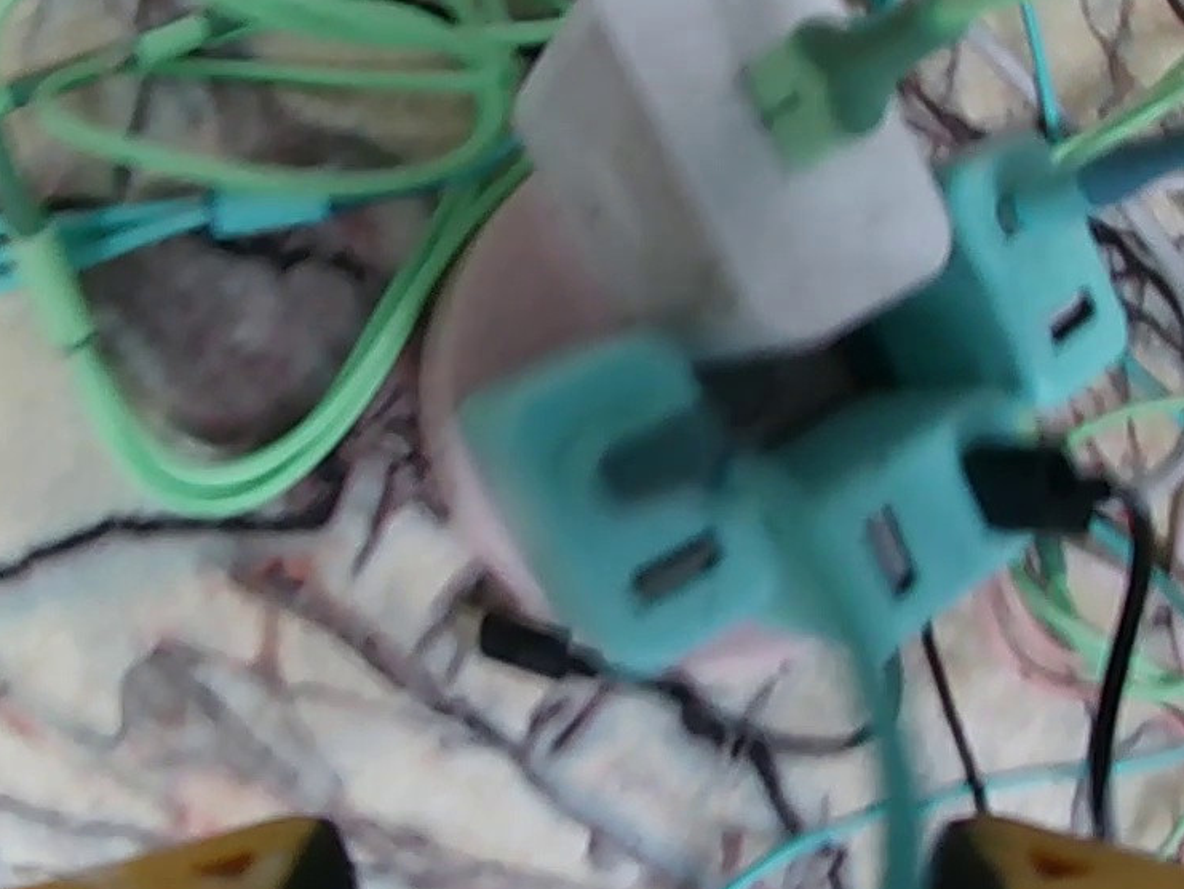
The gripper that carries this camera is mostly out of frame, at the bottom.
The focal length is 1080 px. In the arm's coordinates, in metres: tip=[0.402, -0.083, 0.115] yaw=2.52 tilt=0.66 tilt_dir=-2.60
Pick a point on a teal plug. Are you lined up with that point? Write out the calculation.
Teal plug: at (659, 501)
Where the gripper would land, going straight down: (423, 659)
Offset right in the image ≈ 0.017 m
Offset up in the image ≈ 0.031 m
Image right, in the arm's axes = (cos(yaw), sin(yaw)) = (cos(2.52), sin(2.52)) = (-0.813, 0.582)
Image up, in the arm's axes = (-sin(yaw), cos(yaw)) = (-0.582, -0.813)
Move = offset right · image right + offset up · image up = 0.017 · (-0.813, 0.582) + 0.031 · (-0.582, -0.813) = (-0.032, -0.015) m
Goal = tip + move = (0.402, -0.083) + (-0.032, -0.015) = (0.370, -0.098) m
Distance to move = √((-0.032)² + (-0.015)²) = 0.035 m
Lined up (within 0.02 m)? 0.035 ≥ 0.02, so no
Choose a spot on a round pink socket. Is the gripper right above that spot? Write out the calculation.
Round pink socket: at (454, 338)
Where the gripper would land, going straight down: (423, 659)
Offset right in the image ≈ 0.002 m
Offset up in the image ≈ 0.058 m
Image right, in the arm's axes = (cos(yaw), sin(yaw)) = (cos(2.52), sin(2.52)) = (-0.813, 0.582)
Image up, in the arm's axes = (-sin(yaw), cos(yaw)) = (-0.582, -0.813)
Move = offset right · image right + offset up · image up = 0.002 · (-0.813, 0.582) + 0.058 · (-0.582, -0.813) = (-0.035, -0.046) m
Goal = tip + move = (0.402, -0.083) + (-0.035, -0.046) = (0.367, -0.129) m
Distance to move = √((-0.035)² + (-0.046)²) = 0.058 m
Lined up (within 0.02 m)? 0.058 ≥ 0.02, so no
